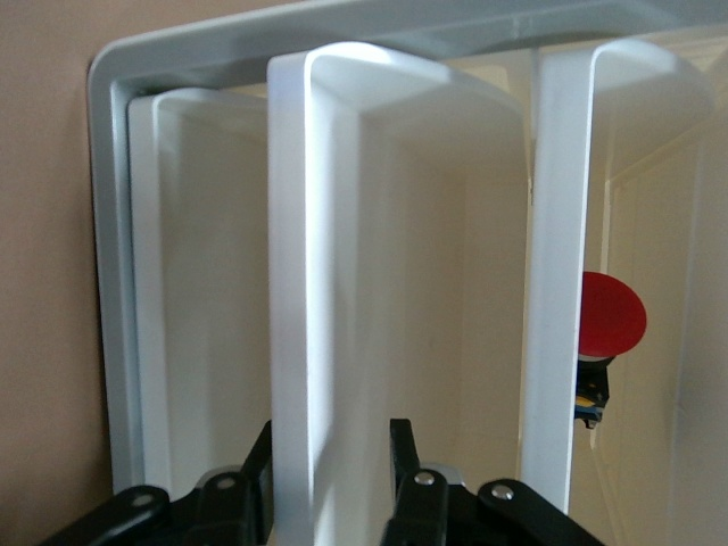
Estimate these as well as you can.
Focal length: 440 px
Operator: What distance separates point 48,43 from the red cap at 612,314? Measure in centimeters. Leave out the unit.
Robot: 20.8
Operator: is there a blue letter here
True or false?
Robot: False
